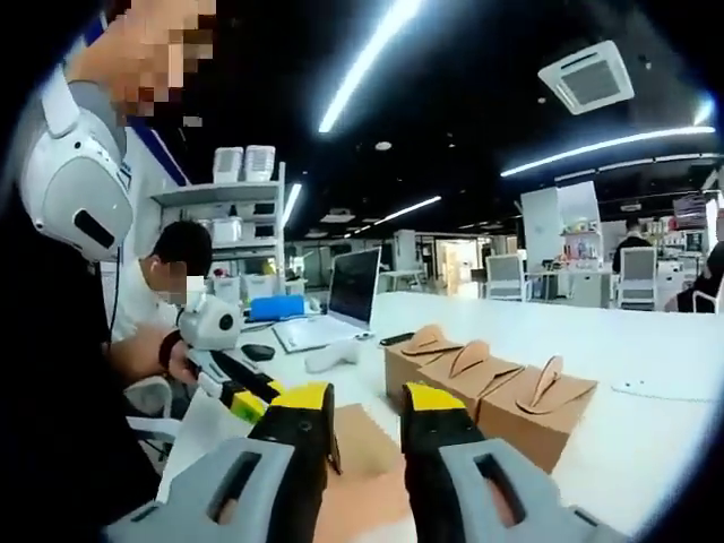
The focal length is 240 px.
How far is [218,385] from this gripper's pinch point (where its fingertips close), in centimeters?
19.6

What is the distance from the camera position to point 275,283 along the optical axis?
2.12m

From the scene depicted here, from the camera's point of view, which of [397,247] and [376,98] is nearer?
[376,98]

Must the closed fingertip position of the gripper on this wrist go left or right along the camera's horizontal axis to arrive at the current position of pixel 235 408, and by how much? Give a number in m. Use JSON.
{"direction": "left", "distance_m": 0.147}

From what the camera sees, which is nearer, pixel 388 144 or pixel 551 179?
pixel 388 144

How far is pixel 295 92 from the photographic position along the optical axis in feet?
5.96

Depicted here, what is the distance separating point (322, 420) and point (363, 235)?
577.6 cm

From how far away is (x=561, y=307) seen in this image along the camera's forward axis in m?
0.70

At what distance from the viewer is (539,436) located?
0.11 meters

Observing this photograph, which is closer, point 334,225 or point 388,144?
point 388,144

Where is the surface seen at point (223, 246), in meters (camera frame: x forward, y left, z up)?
(1.924, 1.324, 0.251)

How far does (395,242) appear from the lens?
5471mm

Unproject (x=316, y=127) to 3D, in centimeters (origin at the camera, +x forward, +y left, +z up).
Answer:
(249.3, 61.3, 179.1)

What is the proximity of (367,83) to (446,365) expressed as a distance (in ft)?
8.02

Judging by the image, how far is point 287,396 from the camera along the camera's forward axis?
0.08 metres

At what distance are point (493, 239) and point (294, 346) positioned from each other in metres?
5.42

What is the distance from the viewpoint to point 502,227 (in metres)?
4.83

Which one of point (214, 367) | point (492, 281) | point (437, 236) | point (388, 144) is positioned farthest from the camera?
point (437, 236)

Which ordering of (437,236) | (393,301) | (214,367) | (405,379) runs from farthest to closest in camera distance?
(437,236), (393,301), (405,379), (214,367)

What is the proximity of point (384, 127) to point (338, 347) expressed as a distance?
9.371 feet

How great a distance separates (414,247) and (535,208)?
111.97 inches

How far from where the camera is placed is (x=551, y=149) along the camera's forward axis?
234.6cm

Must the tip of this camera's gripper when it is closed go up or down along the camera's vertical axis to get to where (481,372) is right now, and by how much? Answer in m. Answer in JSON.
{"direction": "down", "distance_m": 0.052}

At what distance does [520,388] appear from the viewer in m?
0.17

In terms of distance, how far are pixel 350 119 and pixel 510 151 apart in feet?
7.68

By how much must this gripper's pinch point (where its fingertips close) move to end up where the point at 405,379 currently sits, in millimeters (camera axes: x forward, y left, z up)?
(172, -42, -89)

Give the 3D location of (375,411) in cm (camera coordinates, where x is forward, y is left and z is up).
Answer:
(30.3, -1.3, -19.9)
